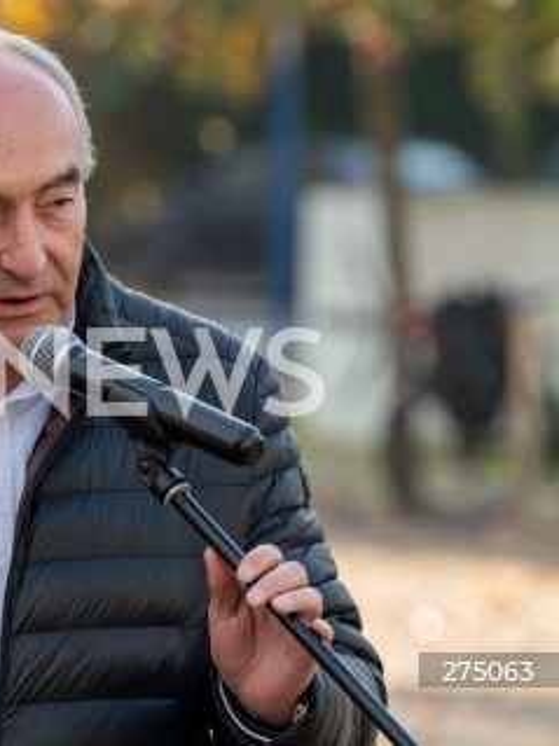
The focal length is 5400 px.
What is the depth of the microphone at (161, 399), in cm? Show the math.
Edge pixels: (23, 342), (257, 463)
Physical size across the line of sight ≈ 31.6 cm
Size in pixels = sqrt((257 - 23)^2 + (463 - 342)^2) = 263 px
Distance = focal length * physical size / size in pixels = 5400 * 31.6 / 263 = 648.8 cm
